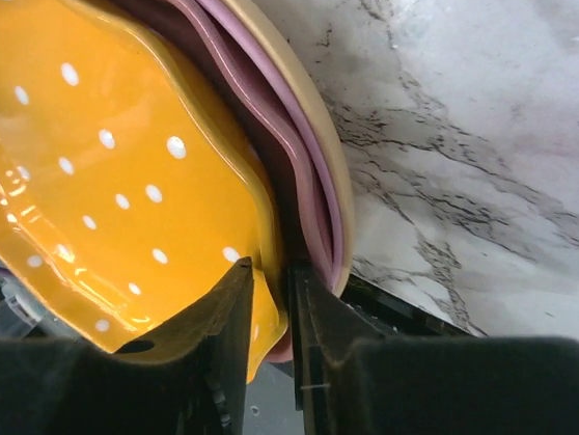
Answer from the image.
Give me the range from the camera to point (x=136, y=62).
Roughly 13.6 centimetres

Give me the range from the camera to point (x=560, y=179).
Roughly 11.9 centimetres

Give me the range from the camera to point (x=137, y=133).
Roughly 15.5 centimetres

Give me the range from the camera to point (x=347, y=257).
Roughly 14.7 centimetres

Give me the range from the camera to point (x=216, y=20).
Roughly 11.1 centimetres

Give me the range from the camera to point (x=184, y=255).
Roughly 18.1 centimetres

